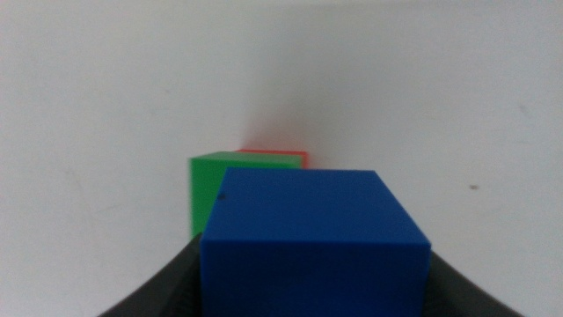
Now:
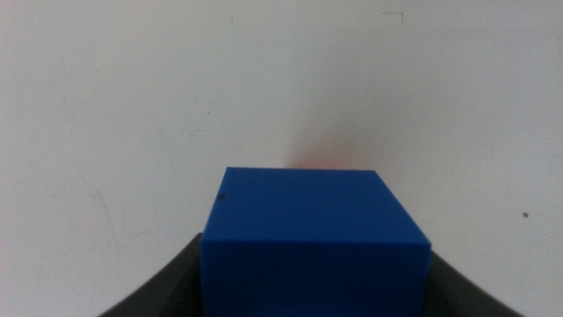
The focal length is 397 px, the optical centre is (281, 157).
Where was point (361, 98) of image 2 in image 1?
[317, 73]
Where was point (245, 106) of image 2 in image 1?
[203, 85]
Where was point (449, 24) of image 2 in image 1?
out of view
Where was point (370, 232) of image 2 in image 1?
on the gripper
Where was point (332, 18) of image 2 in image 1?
out of view
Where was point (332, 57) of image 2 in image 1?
[288, 33]
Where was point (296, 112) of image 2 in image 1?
[254, 89]
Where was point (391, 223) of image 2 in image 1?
on the gripper
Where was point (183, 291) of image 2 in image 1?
on the gripper
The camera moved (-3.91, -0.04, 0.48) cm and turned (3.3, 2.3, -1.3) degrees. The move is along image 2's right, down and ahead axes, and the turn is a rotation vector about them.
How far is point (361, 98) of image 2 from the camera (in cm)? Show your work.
Match in image 1: (317, 73)
Lens distortion: small
Corrected for the turn = (317, 73) rotated by (-3.3, -2.3, 1.3) degrees = (302, 97)
Parallax in x = 302 - 361 = -59 px
Pixels from centre = 302 - 281 = 21 px
Depth = (focal length · move right - pixels from centre · move ahead) / parallax = (397 · (-3.91) - 21 · 0.48) / (-59) = (-1552.27 - 10.08) / (-59) = -1562.35 / (-59) = 26.5 cm
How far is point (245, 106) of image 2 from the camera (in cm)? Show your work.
Match in image 1: (203, 85)
Lens distortion: small
Corrected for the turn = (203, 85) rotated by (-3.3, -2.3, 1.3) degrees = (188, 106)
Parallax in x = 188 - 245 = -57 px
Pixels from centre = 188 - 281 = -93 px
Depth = (focal length · move right - pixels from centre · move ahead) / parallax = (397 · (-3.91) - (-93) · 0.48) / (-57) = (-1552.27 - (-44.64)) / (-57) = -1507.63 / (-57) = 26.4 cm
